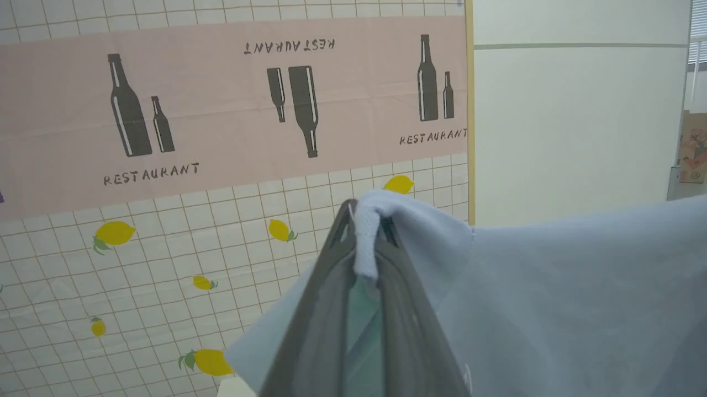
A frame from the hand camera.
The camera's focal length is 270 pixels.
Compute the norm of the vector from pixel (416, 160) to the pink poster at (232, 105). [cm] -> about 40.5 cm
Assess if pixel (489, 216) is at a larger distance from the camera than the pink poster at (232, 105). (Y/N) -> Y
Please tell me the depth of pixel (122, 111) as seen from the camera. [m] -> about 0.466 m
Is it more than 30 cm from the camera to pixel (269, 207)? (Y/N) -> Y
